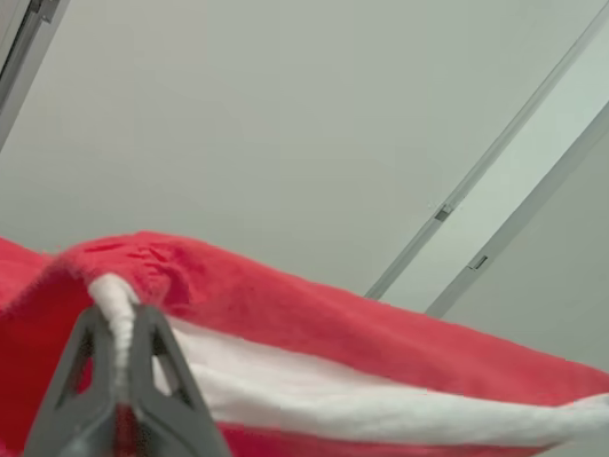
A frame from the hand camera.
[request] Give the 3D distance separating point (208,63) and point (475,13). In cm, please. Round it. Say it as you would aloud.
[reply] forty-nine centimetres
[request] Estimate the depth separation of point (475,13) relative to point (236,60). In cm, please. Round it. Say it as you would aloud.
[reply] twenty-seven centimetres
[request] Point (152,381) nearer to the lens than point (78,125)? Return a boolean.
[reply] true
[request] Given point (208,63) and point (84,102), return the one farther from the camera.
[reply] point (208,63)
